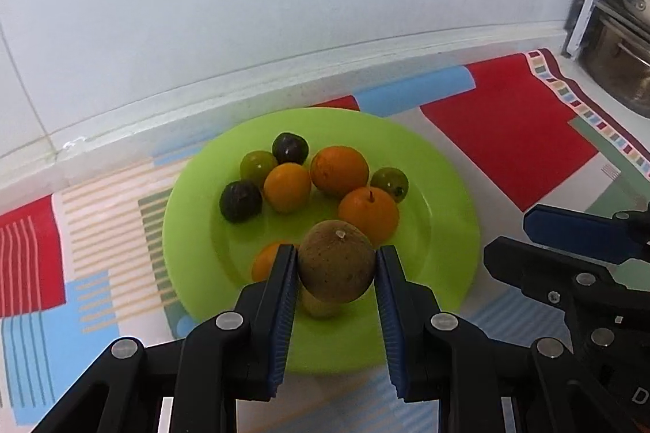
In terms of depth, which comes first from the camera: the green plate or the brown fruit at x=335, y=254?
Answer: brown fruit
